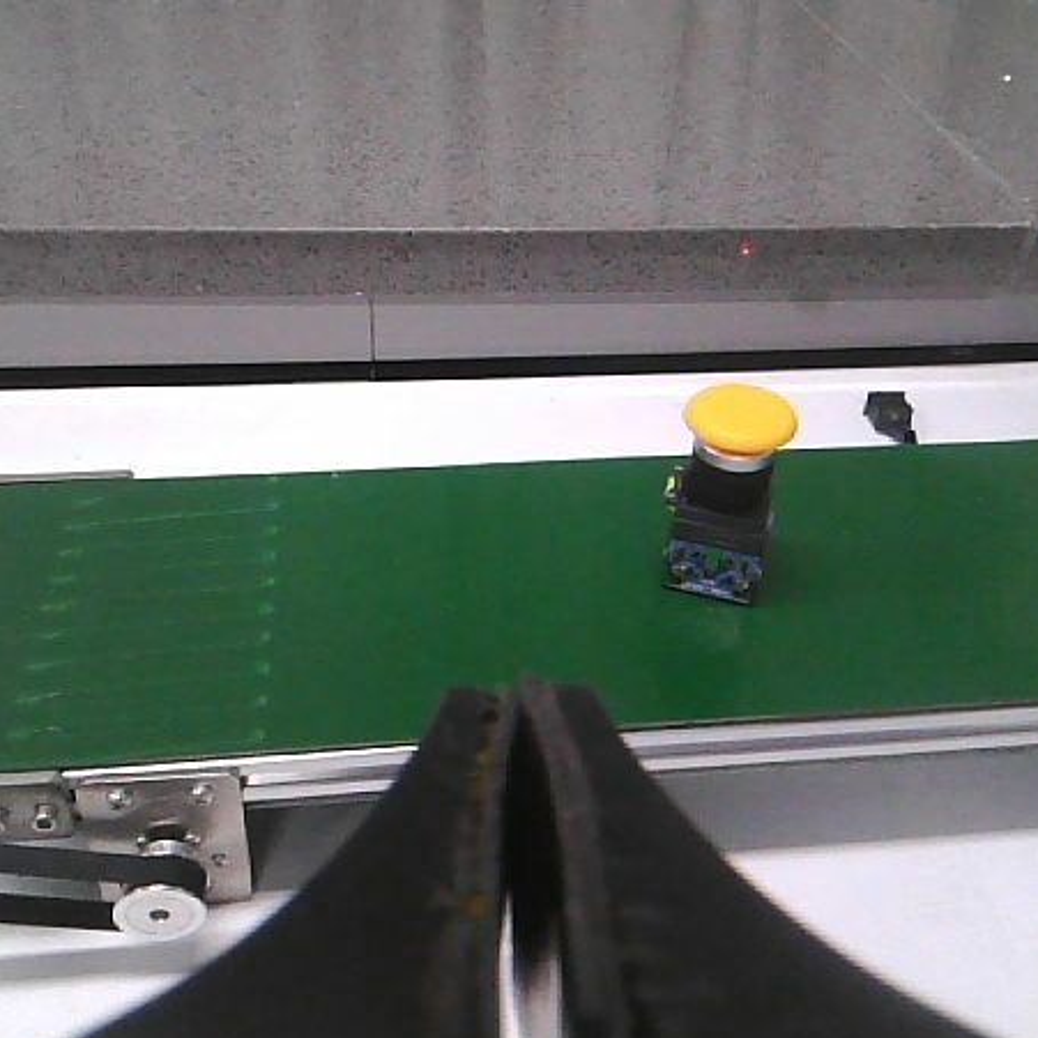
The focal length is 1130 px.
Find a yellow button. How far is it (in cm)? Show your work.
Pixel: (739, 420)
Endpoints: (687, 418), (797, 418)
Span in the image = 797 − 687 = 110 px
True span ≈ 3.8 cm
Distance = focal length × true span ÷ span in the image = 1130 × 3.8 ÷ 110 = 39.0 cm
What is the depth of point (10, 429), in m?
0.603
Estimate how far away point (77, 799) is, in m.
0.349
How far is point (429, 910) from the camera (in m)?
0.073
